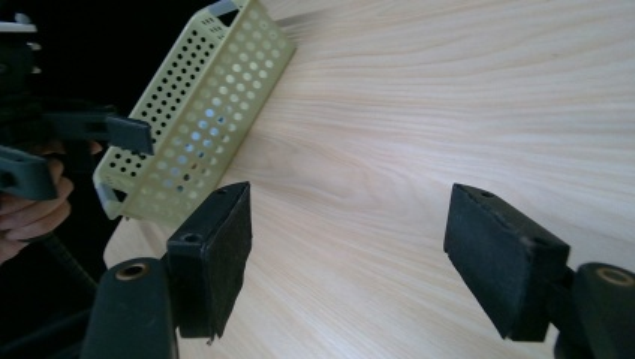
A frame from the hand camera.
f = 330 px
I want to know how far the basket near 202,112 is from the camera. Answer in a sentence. The camera sees the basket near 202,112 at a depth of 13.9 inches.
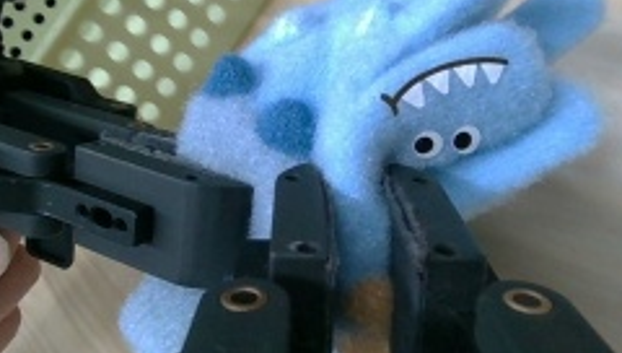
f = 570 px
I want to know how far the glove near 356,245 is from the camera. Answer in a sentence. The camera sees the glove near 356,245 at a depth of 3.6 inches.
